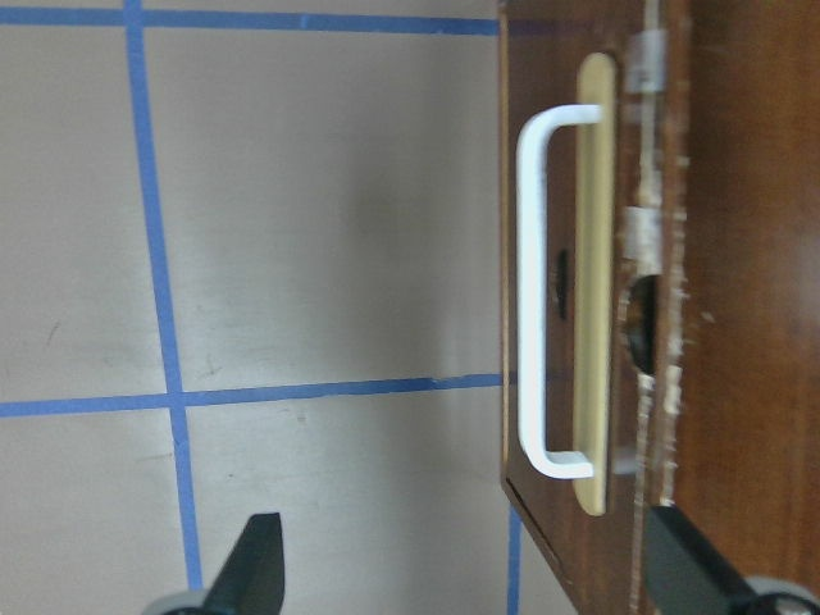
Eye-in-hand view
The distance between the lens and the cream-white loop handle is 0.273m.
Relative to the end effector, the cream-white loop handle falls on the right.
